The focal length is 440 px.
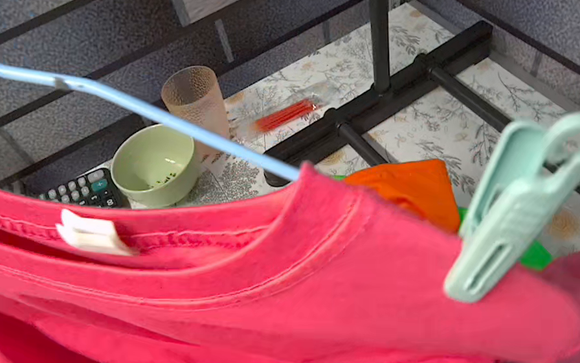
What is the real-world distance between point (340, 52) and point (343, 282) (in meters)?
0.633

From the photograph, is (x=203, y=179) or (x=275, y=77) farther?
(x=275, y=77)

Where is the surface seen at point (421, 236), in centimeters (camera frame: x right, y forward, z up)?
(4.7, 15.3, -1.9)

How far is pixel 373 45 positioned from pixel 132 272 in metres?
0.468

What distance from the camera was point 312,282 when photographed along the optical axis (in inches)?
6.71

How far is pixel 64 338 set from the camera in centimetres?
25.5

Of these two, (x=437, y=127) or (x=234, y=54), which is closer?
(x=437, y=127)

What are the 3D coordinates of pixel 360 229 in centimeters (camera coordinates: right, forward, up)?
(2.5, 15.3, -1.6)

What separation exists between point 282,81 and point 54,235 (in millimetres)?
583

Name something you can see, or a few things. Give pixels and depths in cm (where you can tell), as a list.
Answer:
- cup (193, 93): 63.9 cm
- mint clothespin (518, 210)
- pink t-shirt (208, 301): 18.0 cm

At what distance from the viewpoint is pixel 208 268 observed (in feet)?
0.551

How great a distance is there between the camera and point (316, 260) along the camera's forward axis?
16.3 centimetres

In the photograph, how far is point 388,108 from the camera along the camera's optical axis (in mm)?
624

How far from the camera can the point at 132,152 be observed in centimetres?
61.9

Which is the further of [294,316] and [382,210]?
[294,316]

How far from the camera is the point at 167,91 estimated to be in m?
0.615

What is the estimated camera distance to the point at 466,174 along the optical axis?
0.544 meters

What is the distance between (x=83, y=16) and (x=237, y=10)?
0.228 m
